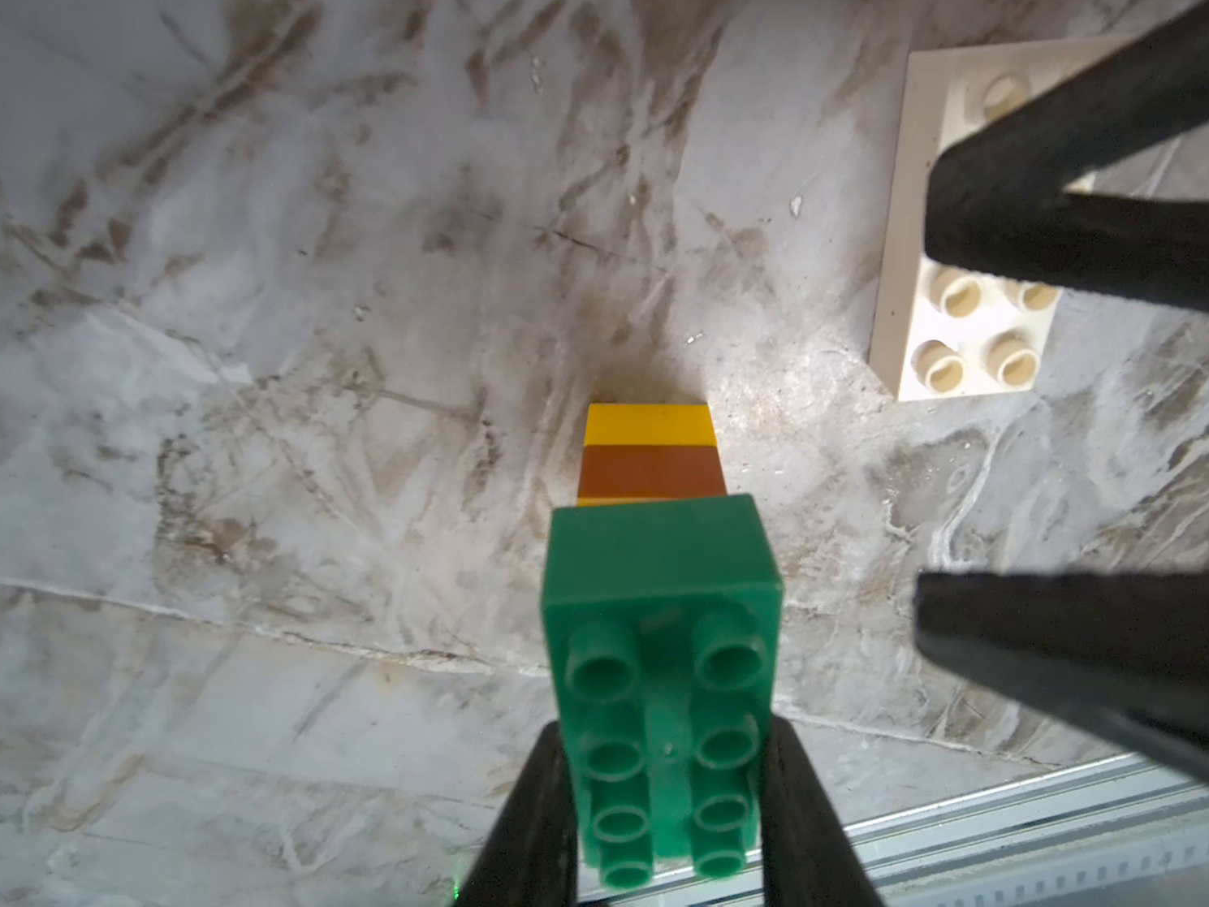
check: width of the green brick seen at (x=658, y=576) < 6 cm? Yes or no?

yes

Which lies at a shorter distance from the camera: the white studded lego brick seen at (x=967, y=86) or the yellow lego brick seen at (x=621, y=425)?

the white studded lego brick

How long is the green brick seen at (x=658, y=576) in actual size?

~5.9 cm

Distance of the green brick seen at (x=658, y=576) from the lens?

~7.1 cm

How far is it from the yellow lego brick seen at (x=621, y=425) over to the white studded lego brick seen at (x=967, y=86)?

~9.3 cm

